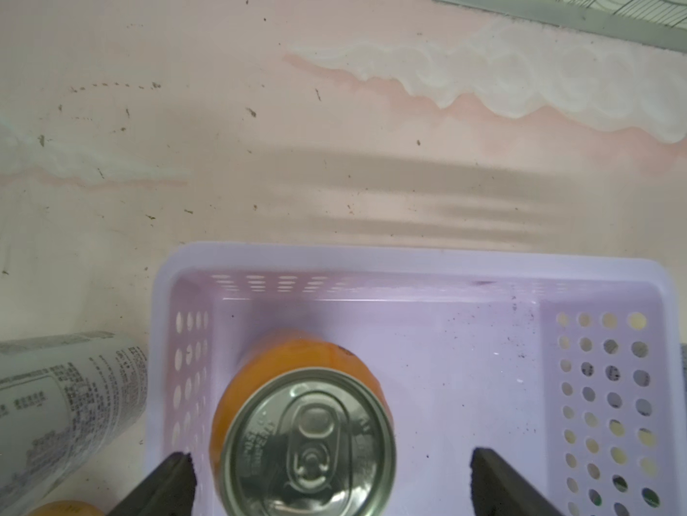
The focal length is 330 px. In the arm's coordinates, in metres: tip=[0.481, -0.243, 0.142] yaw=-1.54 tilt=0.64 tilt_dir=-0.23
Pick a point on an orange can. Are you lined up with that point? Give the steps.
Orange can: pixel (303, 420)
Where the gripper would land if it went straight down: (327, 460)
Gap right in the image: about -0.008 m
Gap up in the image: about 0.012 m
Image right, in the arm's axes = (cos(yaw), sin(yaw)) = (cos(-1.54), sin(-1.54)) = (0.031, -1.000)
Image up, in the arm's axes = (-sin(yaw), cos(yaw)) = (1.000, 0.031)
Move = gap right * image right + gap up * image up = -0.008 * (0.031, -1.000) + 0.012 * (1.000, 0.031) = (0.012, 0.008) m
Goal = tip + move = (0.481, -0.243) + (0.012, 0.008) = (0.493, -0.235) m
Distance to move = sqrt(0.012^2 + 0.008^2) = 0.014 m
Lined up (within 0.02 m)? 0.014 < 0.02, so yes
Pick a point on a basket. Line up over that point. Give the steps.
Basket: pixel (520, 353)
Where the gripper would land if it went straight down: (327, 460)
Gap right in the image: about 0.166 m
Gap up in the image: about 0.023 m
Image right, in the arm's axes = (cos(yaw), sin(yaw)) = (cos(-1.54), sin(-1.54)) = (0.031, -1.000)
Image up, in the arm's axes = (-sin(yaw), cos(yaw)) = (1.000, 0.031)
Move = gap right * image right + gap up * image up = 0.166 * (0.031, -1.000) + 0.023 * (1.000, 0.031) = (0.028, -0.165) m
Goal = tip + move = (0.481, -0.243) + (0.028, -0.165) = (0.509, -0.408) m
Distance to move = sqrt(0.028^2 + (-0.165)^2) = 0.167 m
Already lined up (within 0.02 m)? 0.167 >= 0.02, so no
